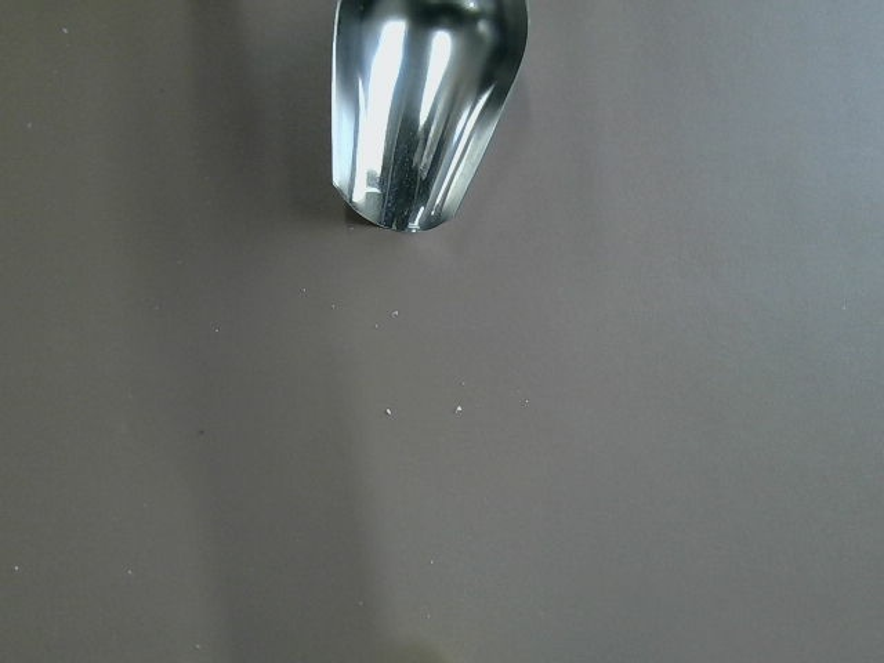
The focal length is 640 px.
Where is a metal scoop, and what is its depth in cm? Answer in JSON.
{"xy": [415, 95], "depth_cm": 33.4}
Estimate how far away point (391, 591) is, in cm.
35.8
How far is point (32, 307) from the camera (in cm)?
35.9
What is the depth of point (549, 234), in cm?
35.6
